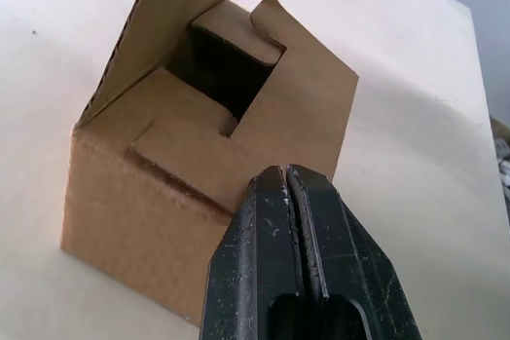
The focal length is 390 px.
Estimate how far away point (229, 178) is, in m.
0.096
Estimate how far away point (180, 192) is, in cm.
9.3
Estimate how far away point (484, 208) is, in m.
0.260
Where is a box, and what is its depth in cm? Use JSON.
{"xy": [175, 123], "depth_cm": 10.3}
